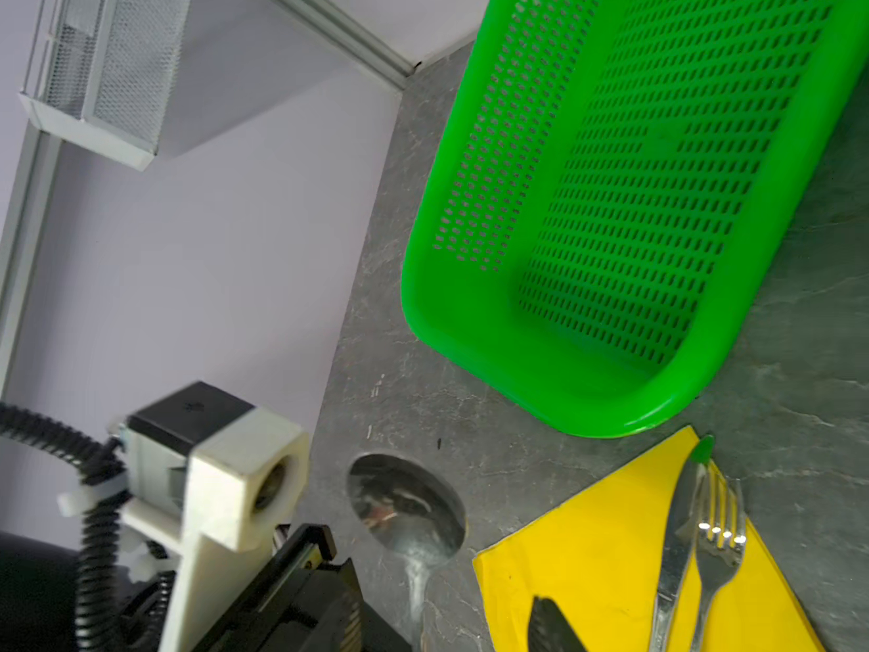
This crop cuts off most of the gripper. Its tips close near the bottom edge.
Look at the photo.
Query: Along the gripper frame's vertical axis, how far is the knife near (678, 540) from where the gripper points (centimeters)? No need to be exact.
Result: down by 11 centimeters
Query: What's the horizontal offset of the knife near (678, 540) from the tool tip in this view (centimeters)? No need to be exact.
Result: right by 14 centimeters
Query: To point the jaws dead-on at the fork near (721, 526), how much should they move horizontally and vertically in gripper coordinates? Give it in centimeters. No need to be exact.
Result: right by 16 centimeters / down by 10 centimeters
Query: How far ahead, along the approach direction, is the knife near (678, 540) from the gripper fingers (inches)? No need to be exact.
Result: approx. 5 inches
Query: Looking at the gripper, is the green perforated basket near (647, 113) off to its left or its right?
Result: right
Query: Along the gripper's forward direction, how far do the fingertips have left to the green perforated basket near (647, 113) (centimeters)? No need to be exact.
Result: approx. 31 centimeters
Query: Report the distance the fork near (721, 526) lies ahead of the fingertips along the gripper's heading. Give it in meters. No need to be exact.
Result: approx. 0.12 meters
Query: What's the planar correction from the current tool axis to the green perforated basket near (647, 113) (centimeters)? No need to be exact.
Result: right by 15 centimeters / up by 10 centimeters
